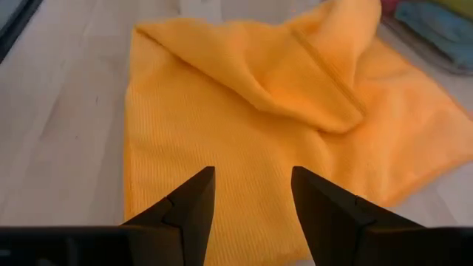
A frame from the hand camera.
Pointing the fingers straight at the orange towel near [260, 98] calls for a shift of 0.8 cm to the right and 1.9 cm up.
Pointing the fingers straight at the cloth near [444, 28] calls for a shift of 19.5 cm to the right and 7.1 cm up.
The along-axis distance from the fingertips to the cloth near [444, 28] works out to 16.0 cm.
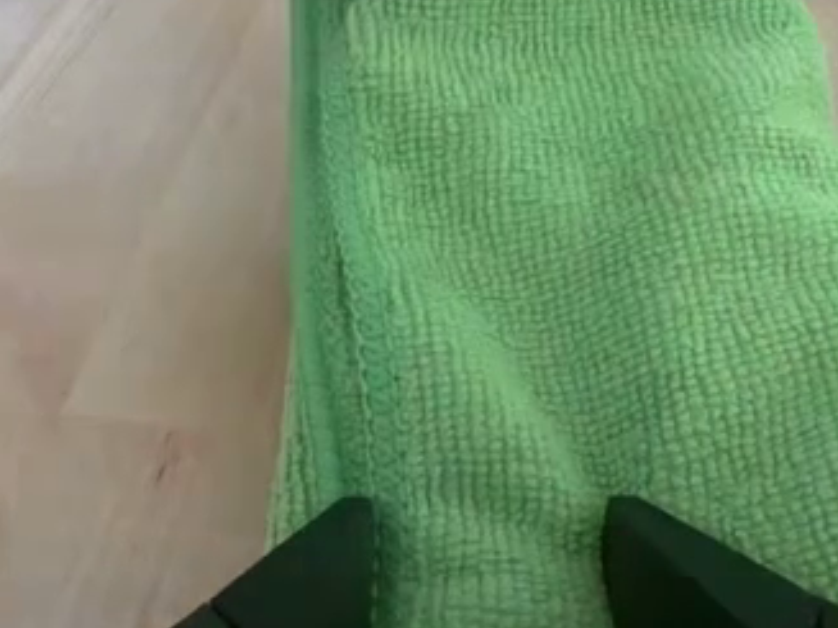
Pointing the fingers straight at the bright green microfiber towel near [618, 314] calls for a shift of 1.8 cm to the right and 2.3 cm up.
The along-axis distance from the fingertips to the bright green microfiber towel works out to 2.0 cm.
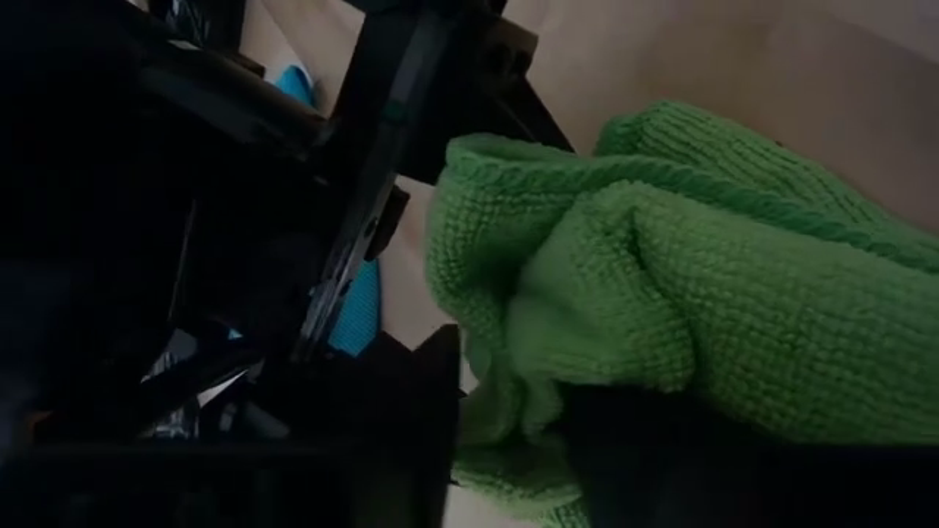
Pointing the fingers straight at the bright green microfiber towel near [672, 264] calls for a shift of 2.3 cm to the right and 2.9 cm up.
